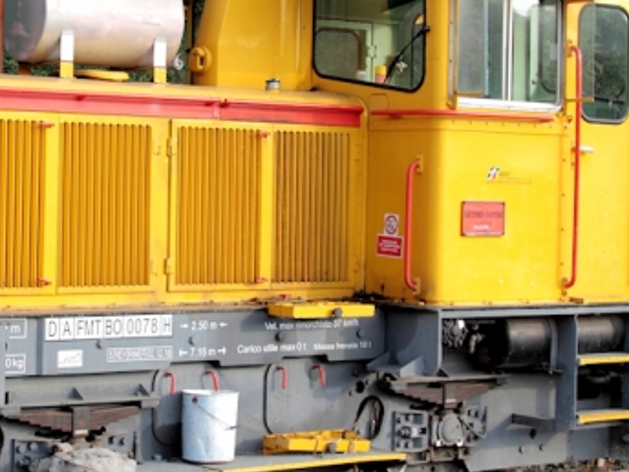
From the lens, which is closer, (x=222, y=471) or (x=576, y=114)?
(x=222, y=471)

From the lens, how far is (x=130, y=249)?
7.27 meters

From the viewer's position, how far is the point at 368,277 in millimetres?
8167

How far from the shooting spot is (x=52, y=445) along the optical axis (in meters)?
6.73

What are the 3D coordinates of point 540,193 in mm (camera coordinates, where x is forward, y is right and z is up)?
(8299, 1341, 262)

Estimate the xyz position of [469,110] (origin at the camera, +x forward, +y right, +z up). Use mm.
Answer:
(7829, 874, 717)

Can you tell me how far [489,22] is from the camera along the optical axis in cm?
792

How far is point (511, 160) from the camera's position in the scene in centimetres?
813

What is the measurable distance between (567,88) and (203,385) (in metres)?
2.90

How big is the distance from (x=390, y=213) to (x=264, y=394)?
4.31 ft

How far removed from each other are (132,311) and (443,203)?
192cm

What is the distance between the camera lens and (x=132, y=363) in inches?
276

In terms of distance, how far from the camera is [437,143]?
7.73 m

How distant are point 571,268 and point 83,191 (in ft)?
10.2

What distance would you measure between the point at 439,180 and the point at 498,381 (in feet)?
4.54

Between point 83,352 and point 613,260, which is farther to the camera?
point 613,260

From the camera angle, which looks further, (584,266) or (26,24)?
(584,266)

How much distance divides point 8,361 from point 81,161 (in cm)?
114

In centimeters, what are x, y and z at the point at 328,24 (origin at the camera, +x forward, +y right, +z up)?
(824, 8, 129)

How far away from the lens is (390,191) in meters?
8.01

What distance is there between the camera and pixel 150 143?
23.9 feet
